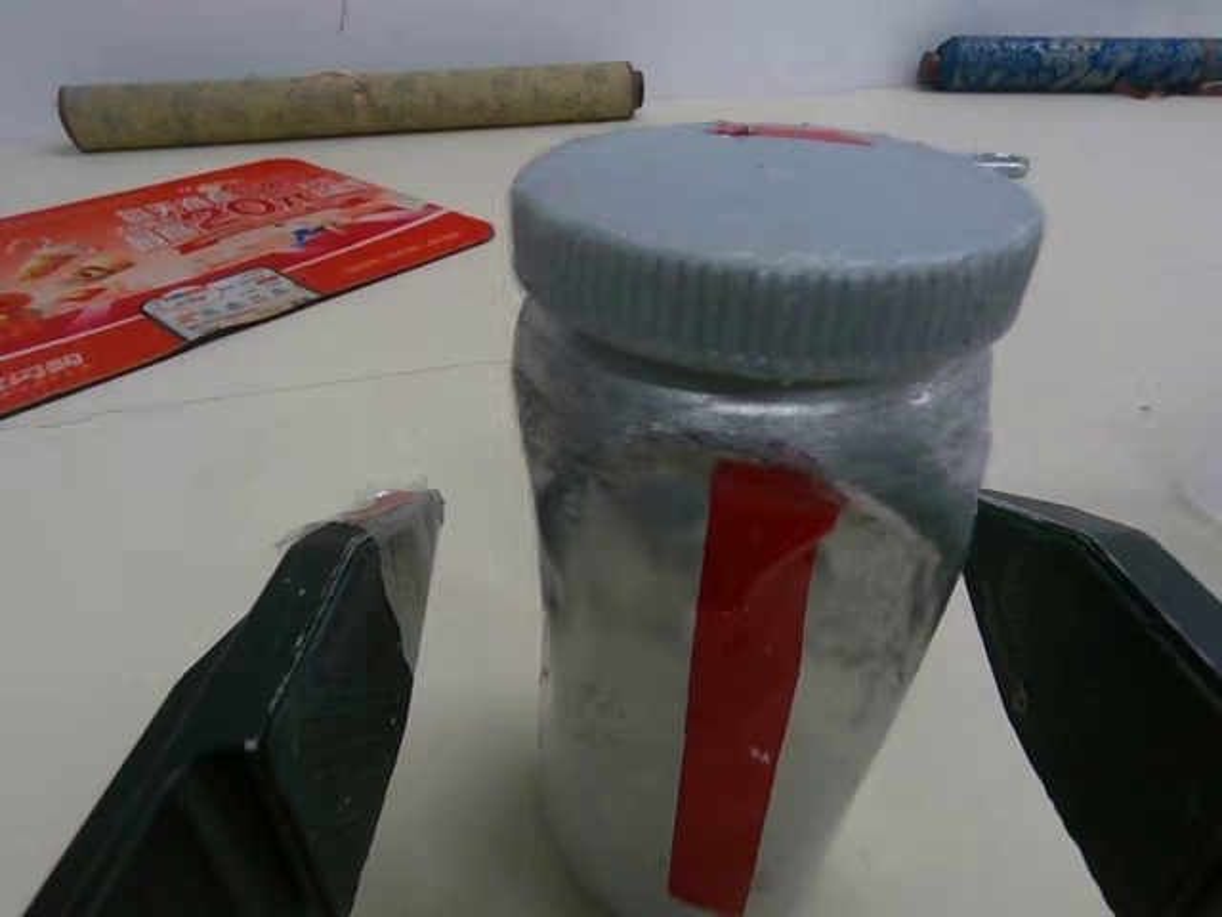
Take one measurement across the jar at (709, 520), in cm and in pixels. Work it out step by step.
Real span: about 4.4 cm
Edges: (537, 520), (972, 520)
Span in the image = 972 - 537 = 435 px
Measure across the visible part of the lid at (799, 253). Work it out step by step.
Real span: about 4.3 cm
Edges: (515, 246), (1034, 259)
Span in the image = sqrt((1034 - 515)^2 + (259 - 246)^2) = 519 px
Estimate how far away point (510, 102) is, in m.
0.555
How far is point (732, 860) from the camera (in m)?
0.095
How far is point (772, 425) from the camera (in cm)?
6.0
